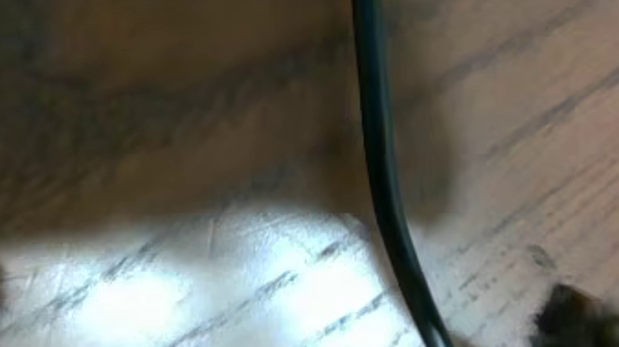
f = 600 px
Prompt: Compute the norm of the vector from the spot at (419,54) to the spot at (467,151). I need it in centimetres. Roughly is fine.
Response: About 2 cm apart.

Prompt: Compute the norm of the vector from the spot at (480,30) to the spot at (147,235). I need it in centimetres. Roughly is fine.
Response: About 7 cm apart.

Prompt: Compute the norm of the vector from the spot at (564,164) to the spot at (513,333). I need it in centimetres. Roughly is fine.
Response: About 4 cm apart.

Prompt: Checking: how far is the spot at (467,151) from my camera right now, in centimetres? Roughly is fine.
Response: 12 cm or so.

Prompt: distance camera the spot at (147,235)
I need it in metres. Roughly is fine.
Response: Depth: 0.10 m.

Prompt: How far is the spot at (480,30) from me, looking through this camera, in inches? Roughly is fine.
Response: Close to 4 in.

